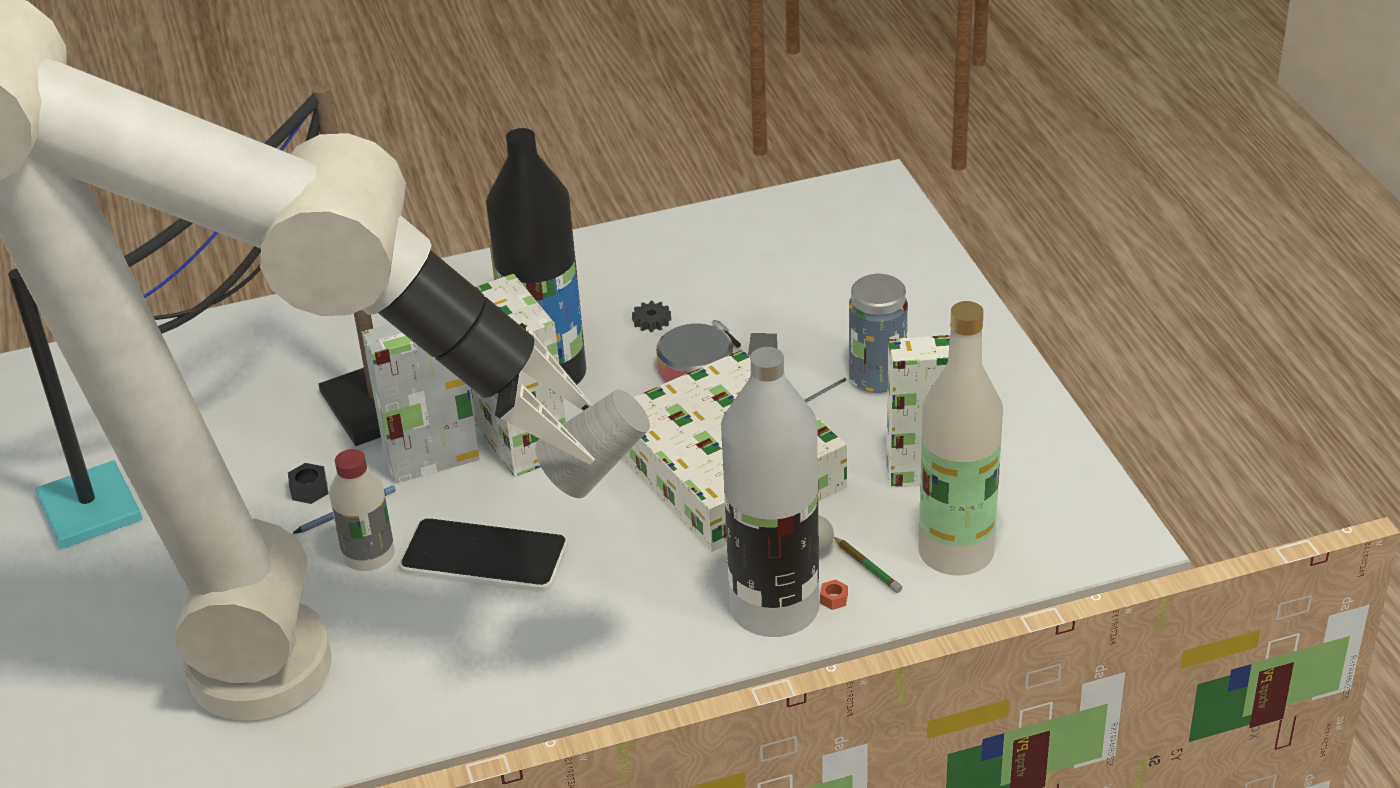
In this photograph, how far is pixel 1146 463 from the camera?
3326 millimetres

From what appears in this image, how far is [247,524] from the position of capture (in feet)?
6.288

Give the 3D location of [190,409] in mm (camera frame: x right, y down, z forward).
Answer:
(-440, 13, 1830)

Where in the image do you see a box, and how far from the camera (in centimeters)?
(418, 407), 219.4 centimeters

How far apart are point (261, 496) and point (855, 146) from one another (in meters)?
2.059

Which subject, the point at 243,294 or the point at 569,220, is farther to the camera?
the point at 243,294

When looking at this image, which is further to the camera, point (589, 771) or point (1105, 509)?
point (1105, 509)

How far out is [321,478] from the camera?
2225mm

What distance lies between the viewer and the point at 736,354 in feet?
7.516

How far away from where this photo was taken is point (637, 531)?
217.1cm

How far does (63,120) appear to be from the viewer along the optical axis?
161.7 centimetres

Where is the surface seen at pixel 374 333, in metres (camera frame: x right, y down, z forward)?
(-0.331, -0.062, 2.156)

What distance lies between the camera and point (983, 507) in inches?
80.73

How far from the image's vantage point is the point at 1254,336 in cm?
355.9

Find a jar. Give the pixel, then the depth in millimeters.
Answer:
[874, 327], 2261 millimeters

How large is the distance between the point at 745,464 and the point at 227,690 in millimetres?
531

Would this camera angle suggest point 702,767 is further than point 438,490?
No

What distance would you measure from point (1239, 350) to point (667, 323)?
1.446m

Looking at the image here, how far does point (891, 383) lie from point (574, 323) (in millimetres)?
383
